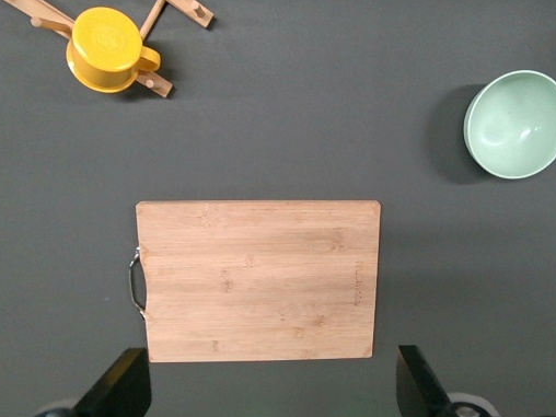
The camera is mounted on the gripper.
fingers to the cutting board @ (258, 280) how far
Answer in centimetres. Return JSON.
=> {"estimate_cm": 44.3}
